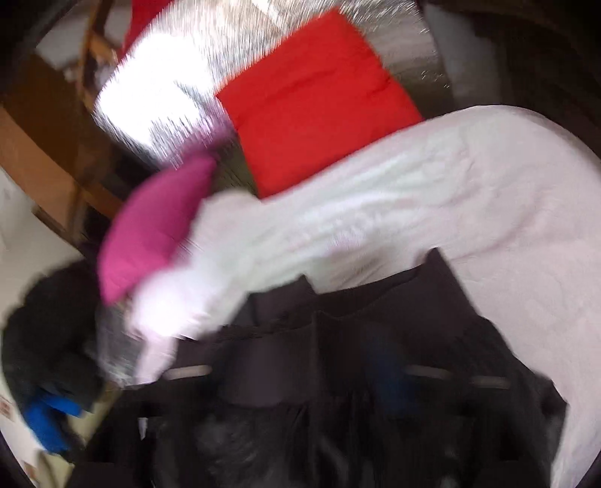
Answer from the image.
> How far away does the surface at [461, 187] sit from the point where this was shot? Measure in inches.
Estimated at 8.4 inches.
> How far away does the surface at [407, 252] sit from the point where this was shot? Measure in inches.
Estimated at 8.6 inches.
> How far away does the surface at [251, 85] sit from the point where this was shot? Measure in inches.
Estimated at 18.6 inches.
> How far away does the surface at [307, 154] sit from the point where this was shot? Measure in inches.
Estimated at 17.9 inches.
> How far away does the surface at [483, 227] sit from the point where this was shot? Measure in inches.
Estimated at 6.9 inches.
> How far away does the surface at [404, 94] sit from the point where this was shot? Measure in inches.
Estimated at 14.5 inches.
